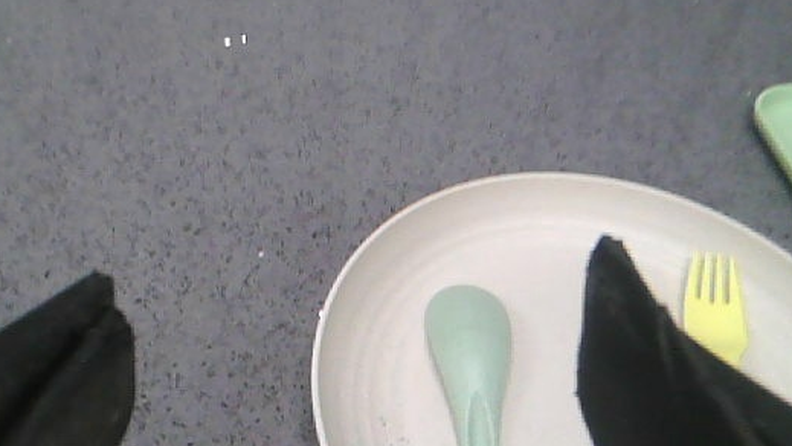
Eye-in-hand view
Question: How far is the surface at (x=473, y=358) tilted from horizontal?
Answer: Approximately 10 deg

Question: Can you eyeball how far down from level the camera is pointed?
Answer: Approximately 44 deg

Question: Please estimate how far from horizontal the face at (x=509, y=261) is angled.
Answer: Approximately 14 deg

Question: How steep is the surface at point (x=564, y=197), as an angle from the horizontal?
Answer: Approximately 54 deg

